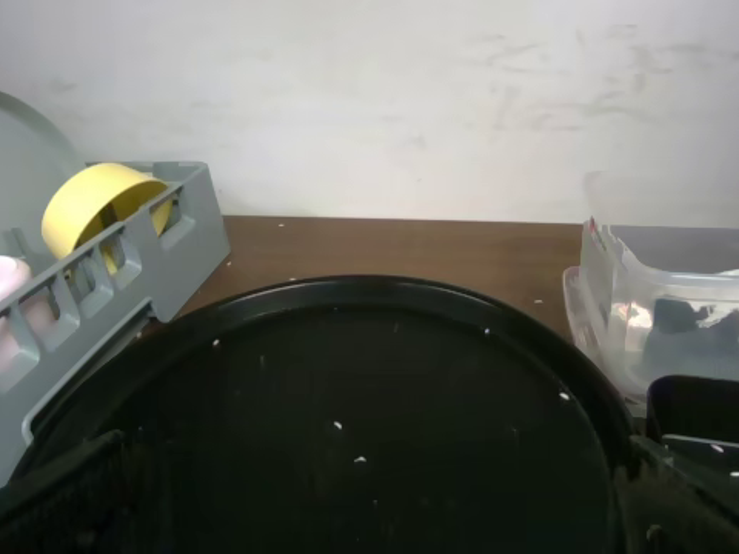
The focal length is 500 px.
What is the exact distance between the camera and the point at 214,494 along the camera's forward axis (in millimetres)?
288

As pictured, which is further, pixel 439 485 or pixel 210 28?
pixel 210 28

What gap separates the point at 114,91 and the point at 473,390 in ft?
1.888

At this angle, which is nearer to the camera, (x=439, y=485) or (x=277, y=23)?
(x=439, y=485)

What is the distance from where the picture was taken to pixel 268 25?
0.559 m

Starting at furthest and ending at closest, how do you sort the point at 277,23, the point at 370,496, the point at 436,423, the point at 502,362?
the point at 277,23, the point at 502,362, the point at 436,423, the point at 370,496

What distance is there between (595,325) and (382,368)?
0.164m

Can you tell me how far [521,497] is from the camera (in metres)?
0.274

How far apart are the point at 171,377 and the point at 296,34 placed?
0.396 meters

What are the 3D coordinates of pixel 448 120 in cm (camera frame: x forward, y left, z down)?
(57.2, -9.1, -17.9)

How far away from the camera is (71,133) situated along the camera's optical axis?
0.665 metres

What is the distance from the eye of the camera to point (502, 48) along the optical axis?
0.527 metres

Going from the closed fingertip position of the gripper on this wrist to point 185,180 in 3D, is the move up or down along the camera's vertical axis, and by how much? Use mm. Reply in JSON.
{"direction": "up", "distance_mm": 129}

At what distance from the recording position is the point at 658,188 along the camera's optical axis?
56.5 centimetres

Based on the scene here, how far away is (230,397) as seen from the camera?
0.359 meters

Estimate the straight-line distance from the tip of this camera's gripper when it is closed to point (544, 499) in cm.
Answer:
21.9

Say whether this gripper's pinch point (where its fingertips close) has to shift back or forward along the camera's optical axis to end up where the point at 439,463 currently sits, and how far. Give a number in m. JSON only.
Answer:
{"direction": "forward", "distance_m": 0.203}

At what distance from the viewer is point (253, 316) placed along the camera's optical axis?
0.445m

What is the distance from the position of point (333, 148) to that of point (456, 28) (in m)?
0.193

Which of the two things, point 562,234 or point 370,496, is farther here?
point 562,234

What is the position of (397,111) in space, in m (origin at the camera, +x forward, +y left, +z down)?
(0.577, -0.033, -0.192)

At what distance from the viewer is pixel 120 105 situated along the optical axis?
0.635 metres

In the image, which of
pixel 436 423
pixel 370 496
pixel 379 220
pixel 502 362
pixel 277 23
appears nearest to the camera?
pixel 370 496

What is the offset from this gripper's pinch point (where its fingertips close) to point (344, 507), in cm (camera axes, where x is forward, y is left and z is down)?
(18.1, 1.5, 9.3)

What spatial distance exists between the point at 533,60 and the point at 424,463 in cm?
43.5

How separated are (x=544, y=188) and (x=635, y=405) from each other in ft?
1.084

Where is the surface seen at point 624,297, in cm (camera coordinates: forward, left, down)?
(30.1, -15.5, 1.3)
